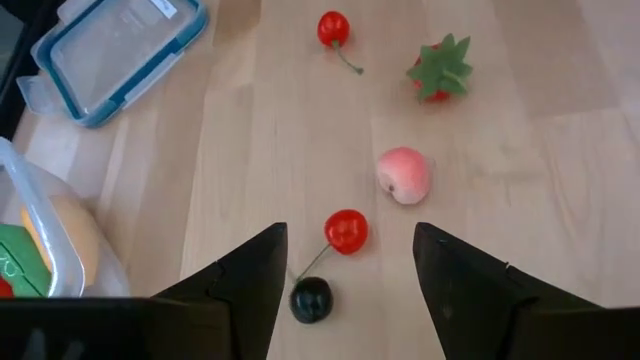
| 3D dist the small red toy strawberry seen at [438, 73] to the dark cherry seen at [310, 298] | 0.150 metres |
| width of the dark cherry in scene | 0.024 metres |
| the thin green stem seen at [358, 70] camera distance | 0.243 metres |
